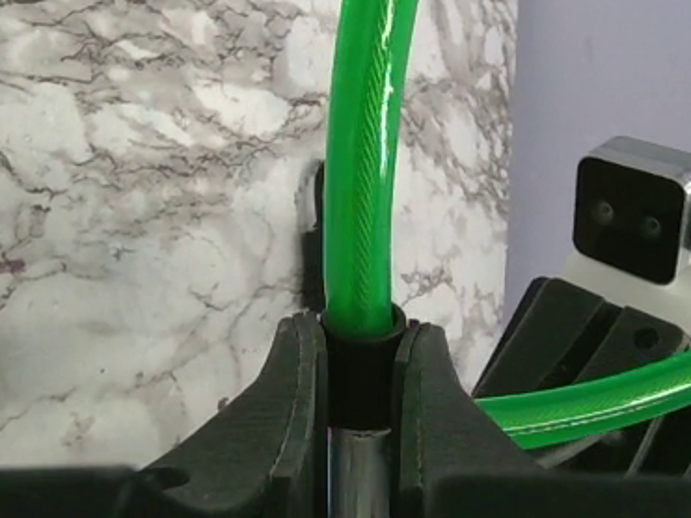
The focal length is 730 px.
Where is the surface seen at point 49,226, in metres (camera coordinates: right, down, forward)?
(-0.109, -0.012, 0.280)

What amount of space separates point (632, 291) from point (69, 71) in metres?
0.223

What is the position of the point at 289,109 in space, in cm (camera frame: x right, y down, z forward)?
(-3.1, -8.4, 41.1)

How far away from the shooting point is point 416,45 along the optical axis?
55.1 cm

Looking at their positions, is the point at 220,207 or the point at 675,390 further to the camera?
the point at 220,207

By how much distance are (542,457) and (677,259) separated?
0.090m

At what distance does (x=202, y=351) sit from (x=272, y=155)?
0.112 metres

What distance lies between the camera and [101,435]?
0.306 m

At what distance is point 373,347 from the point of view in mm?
130

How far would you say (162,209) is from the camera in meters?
0.329

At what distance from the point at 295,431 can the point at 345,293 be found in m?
0.051

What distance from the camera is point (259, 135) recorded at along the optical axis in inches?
15.27

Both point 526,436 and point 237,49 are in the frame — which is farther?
point 237,49

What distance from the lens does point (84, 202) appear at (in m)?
0.293

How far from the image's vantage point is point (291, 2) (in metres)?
0.406

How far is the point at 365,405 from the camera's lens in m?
0.126
